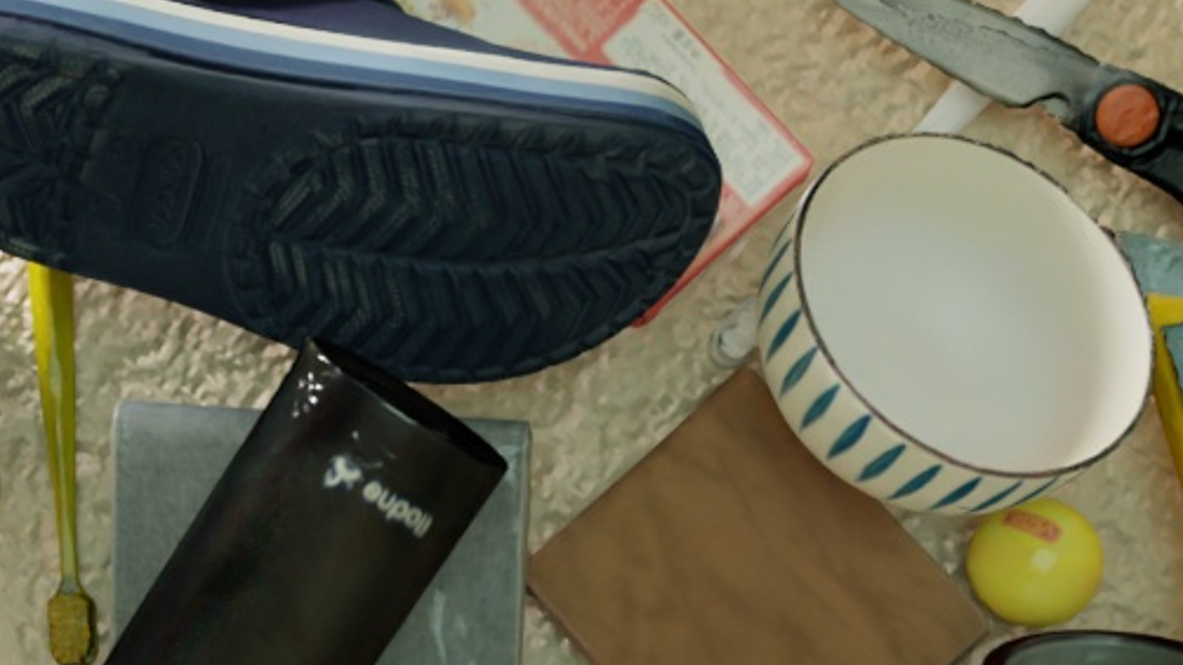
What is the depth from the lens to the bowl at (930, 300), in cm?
65.2
